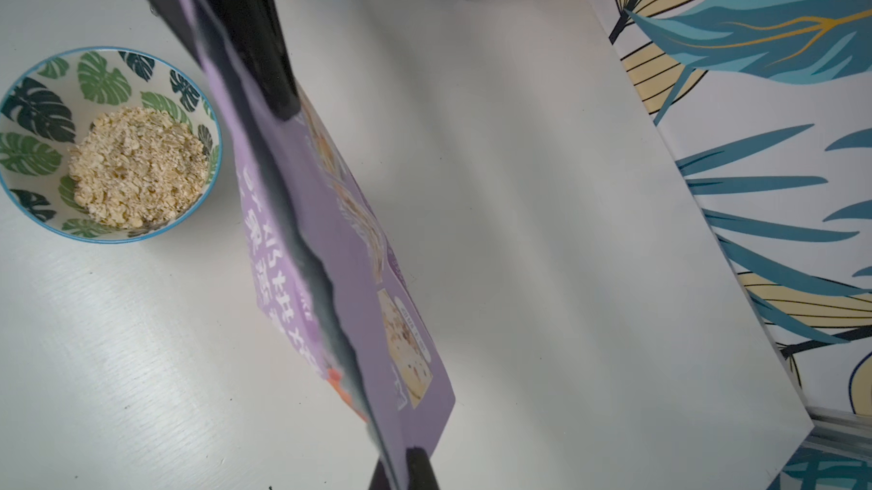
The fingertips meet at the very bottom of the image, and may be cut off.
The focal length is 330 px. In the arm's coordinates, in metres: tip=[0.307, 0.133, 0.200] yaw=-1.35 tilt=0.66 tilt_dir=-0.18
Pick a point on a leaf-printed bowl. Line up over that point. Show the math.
Leaf-printed bowl: at (83, 83)
Where the gripper would land: (339, 374)
Offset right in the image ≈ -0.178 m
Offset up in the image ≈ 0.185 m
Image right, in the arm's axes = (cos(yaw), sin(yaw)) = (cos(-1.35), sin(-1.35)) = (0.219, -0.976)
Image up, in the arm's axes = (-sin(yaw), cos(yaw)) = (0.976, 0.219)
Move = offset right * image right + offset up * image up = -0.178 * (0.219, -0.976) + 0.185 * (0.976, 0.219) = (0.142, 0.214) m
Target = tip + move = (0.307, 0.133) + (0.142, 0.214) = (0.449, 0.347) m
Length of the move = sqrt(0.142^2 + 0.214^2) = 0.257 m
Lined up to begin with (within 0.02 m)? 0.257 >= 0.02, so no
